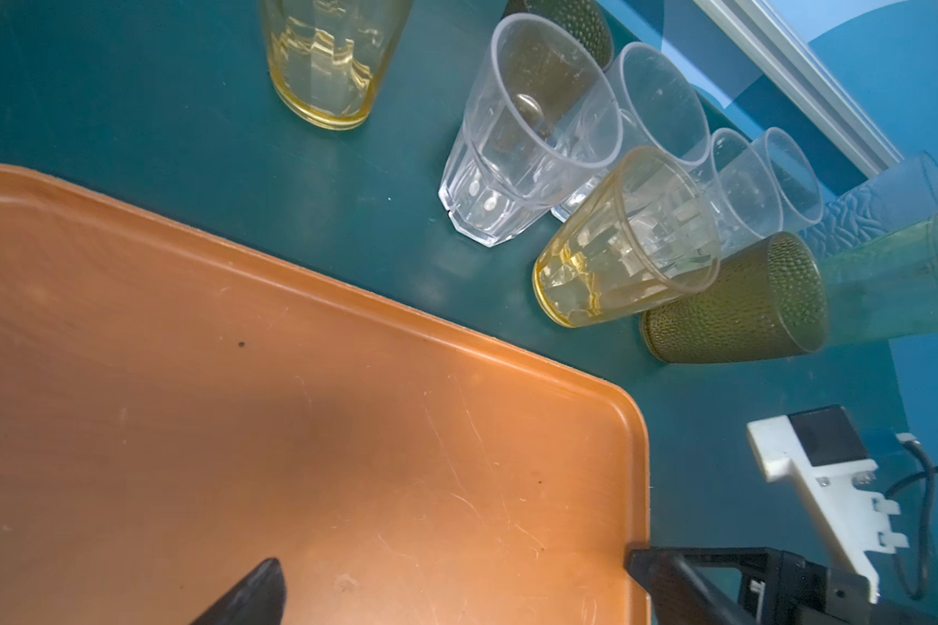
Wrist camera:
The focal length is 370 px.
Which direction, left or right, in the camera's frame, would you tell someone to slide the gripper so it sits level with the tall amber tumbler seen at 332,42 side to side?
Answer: left
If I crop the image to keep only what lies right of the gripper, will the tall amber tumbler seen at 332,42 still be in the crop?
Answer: no
